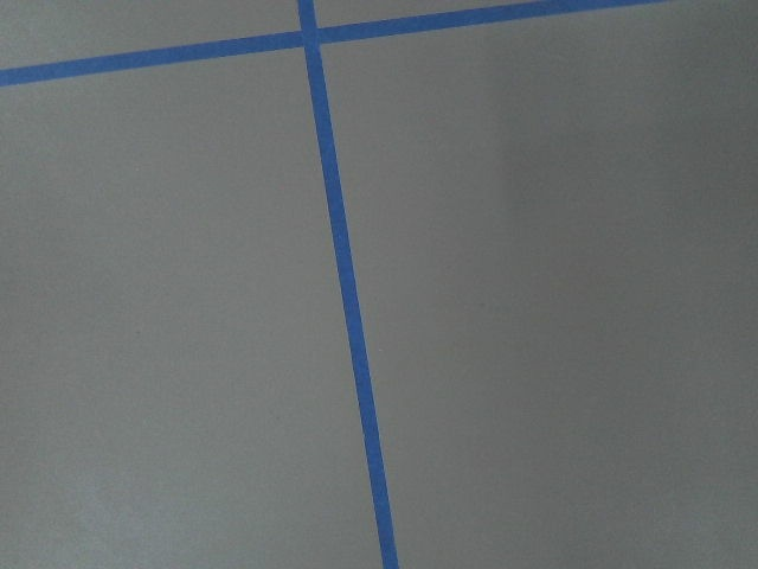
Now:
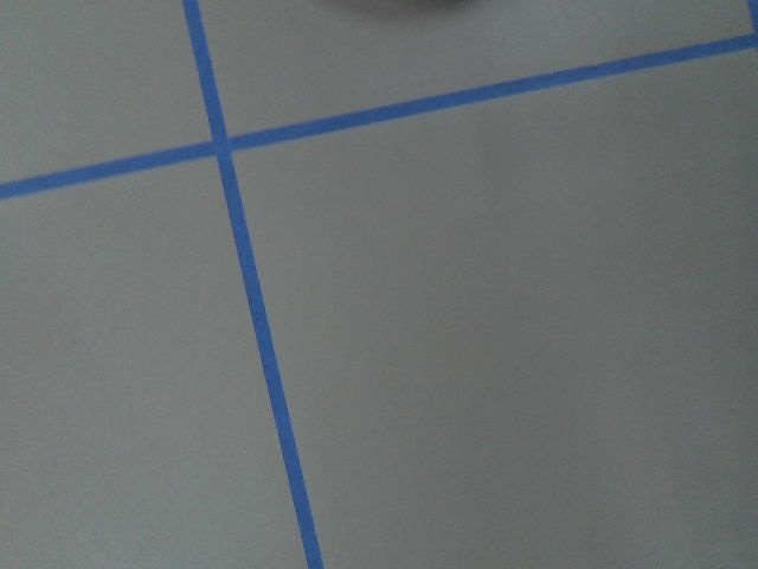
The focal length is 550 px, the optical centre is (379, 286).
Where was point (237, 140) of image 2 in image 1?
[326, 32]
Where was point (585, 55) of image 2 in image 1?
out of view
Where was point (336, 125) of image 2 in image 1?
[431, 22]
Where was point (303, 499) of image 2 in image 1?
[370, 408]
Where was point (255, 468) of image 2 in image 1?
[323, 373]
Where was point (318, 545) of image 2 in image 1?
[381, 456]
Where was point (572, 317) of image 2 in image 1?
[663, 244]
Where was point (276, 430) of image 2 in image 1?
[347, 336]
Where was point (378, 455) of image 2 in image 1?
[449, 371]
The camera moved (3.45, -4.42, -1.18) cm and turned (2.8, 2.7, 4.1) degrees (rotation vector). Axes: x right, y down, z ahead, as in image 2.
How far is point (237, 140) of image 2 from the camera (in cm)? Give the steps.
Match in image 1: (326, 32)
Lens distortion: small
With the camera's turn undone = (326, 32) rotated by (-2.8, -2.7, -4.1) degrees = (284, 68)
Disparity in y = 68 − 140 = -72 px
Pixels from centre = 68 − 286 = -218 px
Depth = (focal length × move down − pixels from centre × move ahead) / disparity = (550 × (-4.42) − (-218) × (-1.18)) / (-72) = (-2431 − 257.24) / (-72) = -2688.24 / (-72) = 37.3 cm
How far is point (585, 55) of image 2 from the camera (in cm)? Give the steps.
Match in image 1: out of view, so can't triangulate
Depth by eye ≈ 39.4 cm
